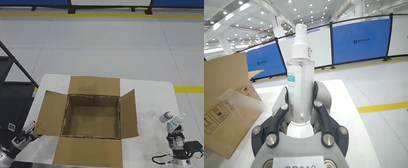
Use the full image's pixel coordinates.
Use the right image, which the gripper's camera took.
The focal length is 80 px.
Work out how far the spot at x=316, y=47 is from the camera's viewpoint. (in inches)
The spot at x=316, y=47 sits about 85.7 inches away.
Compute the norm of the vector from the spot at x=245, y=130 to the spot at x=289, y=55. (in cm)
Somewhere around 230.1 centimetres.
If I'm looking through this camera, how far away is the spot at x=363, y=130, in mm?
Estimated at 203 millimetres.
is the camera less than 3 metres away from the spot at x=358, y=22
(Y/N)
Y
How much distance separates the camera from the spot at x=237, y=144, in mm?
Maybe 250 millimetres.
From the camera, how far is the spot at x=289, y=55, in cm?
Its depth is about 232.9 centimetres.
